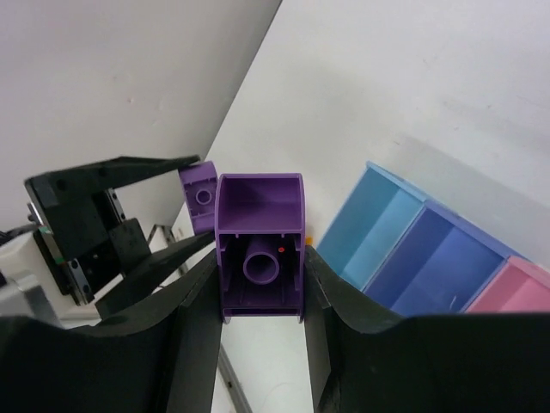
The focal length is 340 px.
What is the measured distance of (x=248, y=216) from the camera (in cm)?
14.0

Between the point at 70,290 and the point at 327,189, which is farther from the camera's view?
the point at 327,189

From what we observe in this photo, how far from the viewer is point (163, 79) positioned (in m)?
0.695

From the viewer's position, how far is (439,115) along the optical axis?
0.364 m

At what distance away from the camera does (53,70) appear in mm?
592

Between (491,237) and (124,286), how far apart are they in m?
0.311

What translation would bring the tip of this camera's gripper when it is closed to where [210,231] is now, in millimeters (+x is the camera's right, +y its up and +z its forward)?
(-53, -1, 155)

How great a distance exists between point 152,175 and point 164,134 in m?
0.530

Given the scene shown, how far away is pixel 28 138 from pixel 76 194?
526mm

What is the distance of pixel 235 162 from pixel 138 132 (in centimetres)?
24.4

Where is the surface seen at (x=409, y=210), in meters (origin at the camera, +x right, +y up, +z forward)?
(0.144, -0.002, 0.368)

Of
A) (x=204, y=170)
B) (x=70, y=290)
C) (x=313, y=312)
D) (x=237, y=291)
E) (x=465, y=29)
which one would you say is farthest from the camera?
(x=465, y=29)

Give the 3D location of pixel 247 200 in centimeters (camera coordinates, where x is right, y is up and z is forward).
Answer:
(-1.3, 0.4, 15.0)

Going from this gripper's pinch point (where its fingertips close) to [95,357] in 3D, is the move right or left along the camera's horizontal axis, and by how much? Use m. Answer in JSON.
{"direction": "left", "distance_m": 0.020}

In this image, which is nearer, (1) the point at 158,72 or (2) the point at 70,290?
(2) the point at 70,290

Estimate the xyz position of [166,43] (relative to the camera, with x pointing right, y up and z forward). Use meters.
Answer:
(-0.216, 0.324, 0.660)

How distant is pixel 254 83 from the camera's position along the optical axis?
653 mm

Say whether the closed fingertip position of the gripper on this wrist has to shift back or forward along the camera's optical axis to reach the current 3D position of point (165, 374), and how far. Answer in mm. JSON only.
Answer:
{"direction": "back", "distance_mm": 84}

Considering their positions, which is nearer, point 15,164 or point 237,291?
point 237,291

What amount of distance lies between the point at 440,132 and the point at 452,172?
0.047 metres

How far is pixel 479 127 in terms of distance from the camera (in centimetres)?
33.1

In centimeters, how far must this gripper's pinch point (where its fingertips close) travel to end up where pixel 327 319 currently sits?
7.8

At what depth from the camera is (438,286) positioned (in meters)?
0.331

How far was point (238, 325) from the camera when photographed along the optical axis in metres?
0.556

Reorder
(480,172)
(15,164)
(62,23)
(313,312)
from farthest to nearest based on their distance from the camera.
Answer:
(15,164) → (62,23) → (480,172) → (313,312)

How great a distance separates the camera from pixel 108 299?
240 mm

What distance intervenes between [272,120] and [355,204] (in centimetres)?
28.9
